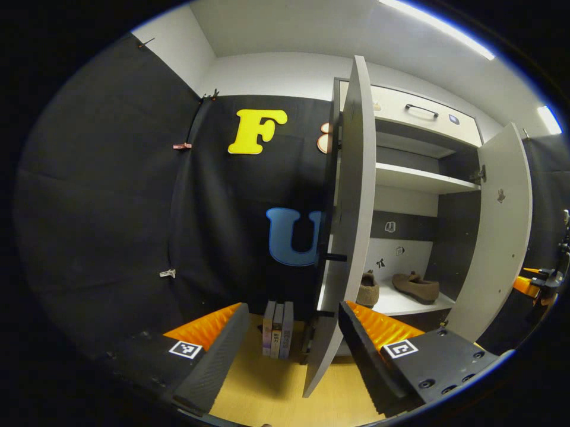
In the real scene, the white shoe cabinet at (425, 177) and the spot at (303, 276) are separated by eight hundred twenty-five millimetres, point to point.
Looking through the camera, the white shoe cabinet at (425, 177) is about four hundred forty-four millimetres away.
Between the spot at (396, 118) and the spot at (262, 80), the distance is one thousand eighty-four millimetres.
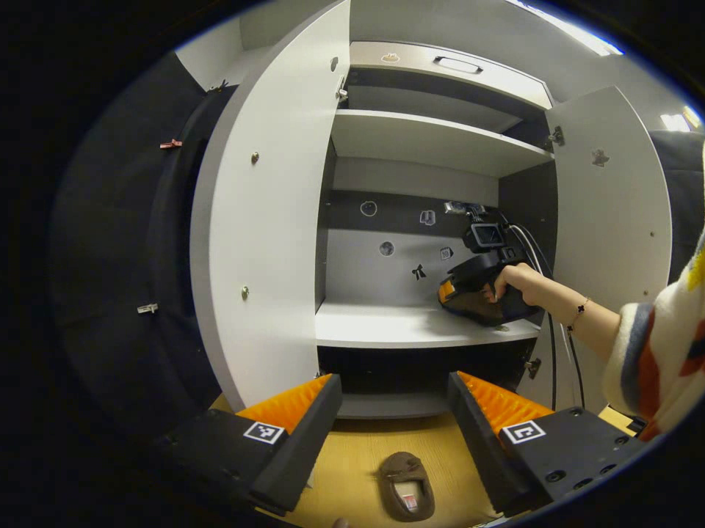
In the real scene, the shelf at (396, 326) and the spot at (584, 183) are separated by five hundred three millimetres, point to point.
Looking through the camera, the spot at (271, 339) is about one hundred ninety-nine millimetres away.
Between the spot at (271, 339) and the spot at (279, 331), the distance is twenty-two millimetres.
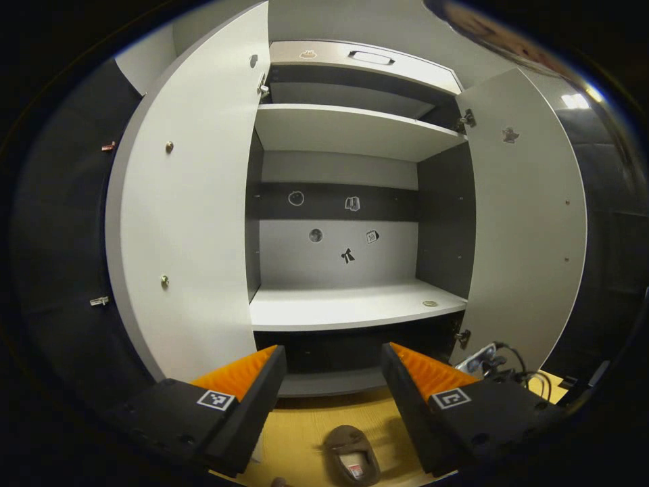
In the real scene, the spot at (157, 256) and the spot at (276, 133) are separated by four hundred eighty-two millimetres, point to point.
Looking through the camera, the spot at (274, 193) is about six hundred two millimetres away.
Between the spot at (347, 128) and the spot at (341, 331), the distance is six hundred seventy millimetres.
